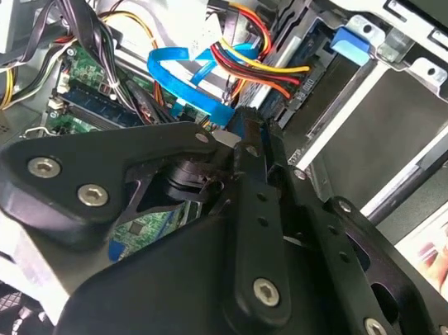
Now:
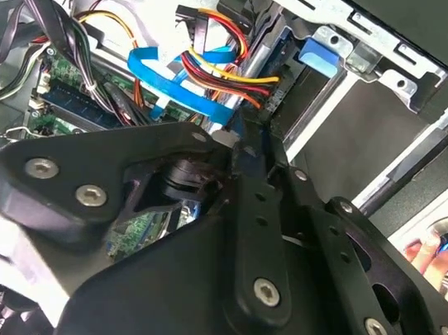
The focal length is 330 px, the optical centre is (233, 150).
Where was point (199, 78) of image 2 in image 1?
[230, 69]
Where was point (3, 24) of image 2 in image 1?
[30, 24]
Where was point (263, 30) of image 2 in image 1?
[288, 25]
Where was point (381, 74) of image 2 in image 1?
[410, 64]
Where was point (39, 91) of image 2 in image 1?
[59, 91]
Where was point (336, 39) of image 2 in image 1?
[368, 28]
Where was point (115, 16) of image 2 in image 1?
[135, 16]
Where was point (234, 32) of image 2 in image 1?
[259, 27]
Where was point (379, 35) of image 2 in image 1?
[414, 22]
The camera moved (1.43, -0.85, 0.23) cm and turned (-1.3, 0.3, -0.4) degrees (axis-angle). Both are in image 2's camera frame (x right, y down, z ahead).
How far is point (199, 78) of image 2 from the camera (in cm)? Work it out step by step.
Same point in image 1: (230, 69)
Lens distortion: small
Corrected for the turn = (230, 69) rotated by (1.3, -0.3, 0.4) degrees = (229, 61)
Disparity in x = 229 - 199 = 30 px
Pixels from centre = 229 - 233 = -4 px
Depth = (focal length · move right - pixels from centre · move ahead) / disparity = (330 · 1.43 - (-4) · 0.23) / 30 = (471.9 - (-0.92)) / 30 = 472.82 / 30 = 15.8 cm
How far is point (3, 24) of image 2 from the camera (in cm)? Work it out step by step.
Same point in image 1: (30, 24)
Lens distortion: small
Corrected for the turn = (30, 24) rotated by (1.3, -0.3, 0.4) degrees = (27, 13)
Disparity in x = 27 - 3 = 24 px
Pixels from centre = 27 - 233 = -206 px
Depth = (focal length · move right - pixels from centre · move ahead) / disparity = (330 · 1.43 - (-206) · 0.23) / 24 = (471.9 - (-47.38)) / 24 = 519.28 / 24 = 21.6 cm
